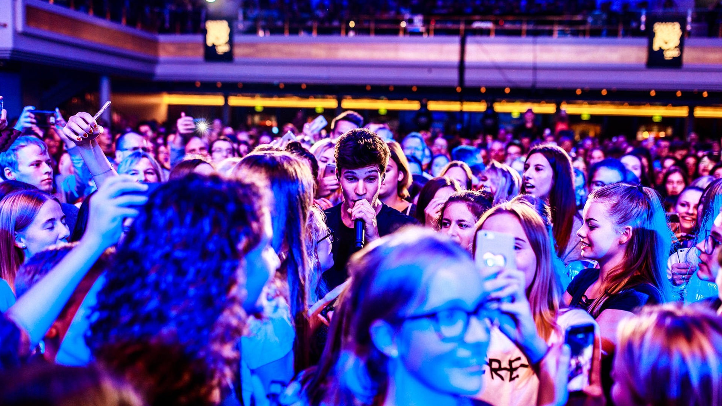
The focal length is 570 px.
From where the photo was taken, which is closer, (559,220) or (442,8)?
(559,220)

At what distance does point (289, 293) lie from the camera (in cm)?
181

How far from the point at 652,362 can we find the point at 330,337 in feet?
2.28

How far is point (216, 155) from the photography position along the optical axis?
198 inches

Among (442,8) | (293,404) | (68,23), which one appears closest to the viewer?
(293,404)

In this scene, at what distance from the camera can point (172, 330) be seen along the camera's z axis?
3.46 ft

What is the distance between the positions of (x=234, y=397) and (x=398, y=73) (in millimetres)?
15585

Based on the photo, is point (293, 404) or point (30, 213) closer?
point (293, 404)

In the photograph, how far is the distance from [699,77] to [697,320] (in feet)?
54.9

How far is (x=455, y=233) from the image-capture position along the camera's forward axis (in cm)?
269

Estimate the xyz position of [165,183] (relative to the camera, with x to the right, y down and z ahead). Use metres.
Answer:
(-0.41, -0.04, 1.21)

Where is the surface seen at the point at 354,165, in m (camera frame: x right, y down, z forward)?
(-0.03, -0.19, 2.92)

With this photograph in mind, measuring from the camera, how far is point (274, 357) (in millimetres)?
1590

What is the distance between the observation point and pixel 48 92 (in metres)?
14.9

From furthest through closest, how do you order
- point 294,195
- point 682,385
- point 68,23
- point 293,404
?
point 68,23, point 294,195, point 293,404, point 682,385

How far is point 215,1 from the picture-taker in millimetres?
16768

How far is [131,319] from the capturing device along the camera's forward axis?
3.53 ft

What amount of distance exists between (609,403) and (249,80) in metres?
16.2

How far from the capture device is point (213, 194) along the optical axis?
1151mm

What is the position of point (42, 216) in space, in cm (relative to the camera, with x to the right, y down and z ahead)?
(-136, 6, 243)

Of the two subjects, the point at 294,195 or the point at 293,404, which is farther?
the point at 294,195

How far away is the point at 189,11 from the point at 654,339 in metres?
17.4

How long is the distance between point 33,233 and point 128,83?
17.8 m
